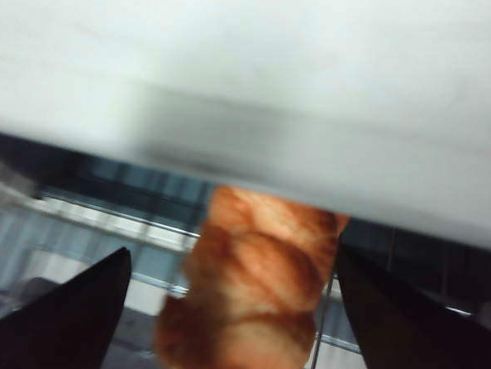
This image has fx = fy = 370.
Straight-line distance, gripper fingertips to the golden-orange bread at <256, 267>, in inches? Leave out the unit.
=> 0.3
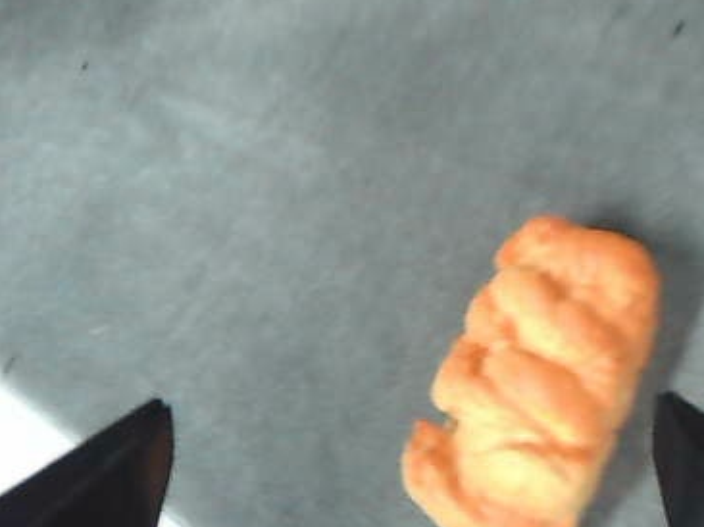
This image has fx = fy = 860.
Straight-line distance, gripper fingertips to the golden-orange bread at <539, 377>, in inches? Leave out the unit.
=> 5.8
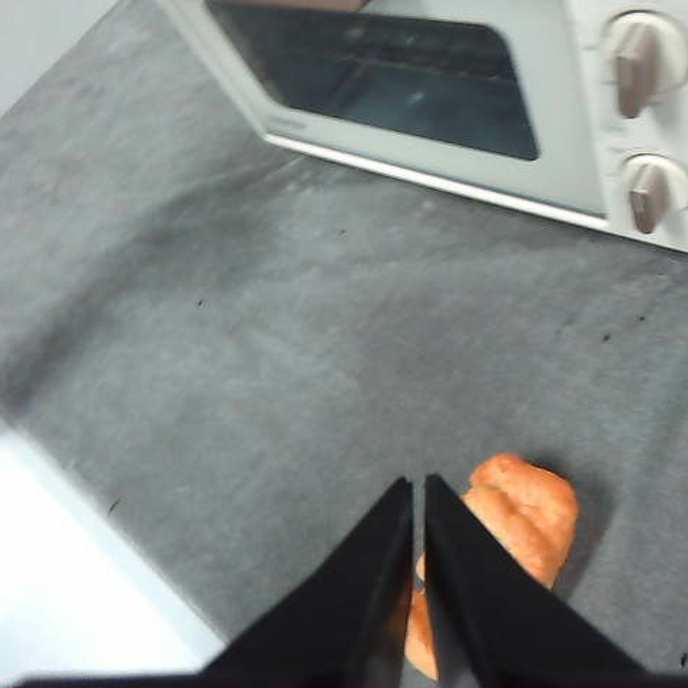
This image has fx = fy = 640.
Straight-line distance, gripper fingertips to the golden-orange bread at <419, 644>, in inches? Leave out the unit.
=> 7.8
